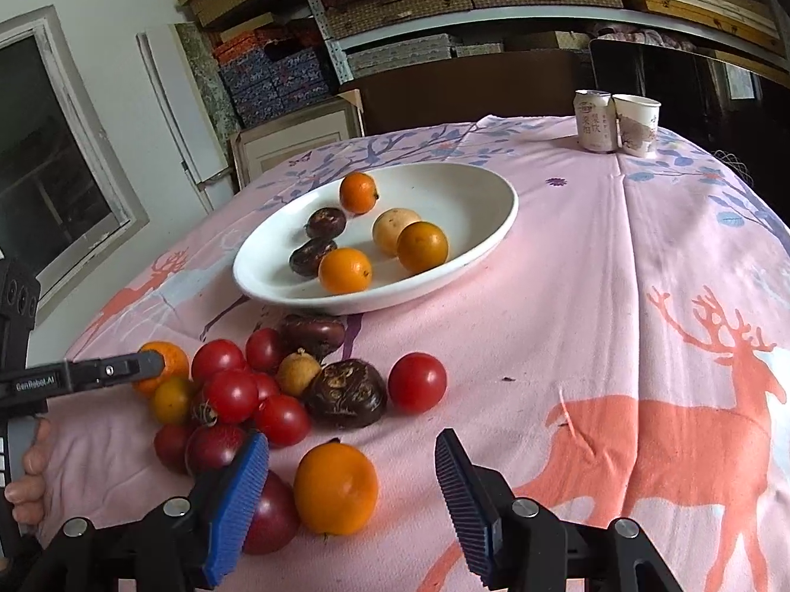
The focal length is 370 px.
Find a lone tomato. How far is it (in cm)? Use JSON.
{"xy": [416, 382], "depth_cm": 17.4}
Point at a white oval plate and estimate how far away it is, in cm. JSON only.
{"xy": [505, 219], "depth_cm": 23.9}
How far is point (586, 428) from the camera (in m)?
0.14
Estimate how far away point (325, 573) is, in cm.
13.0
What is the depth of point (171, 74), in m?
1.13
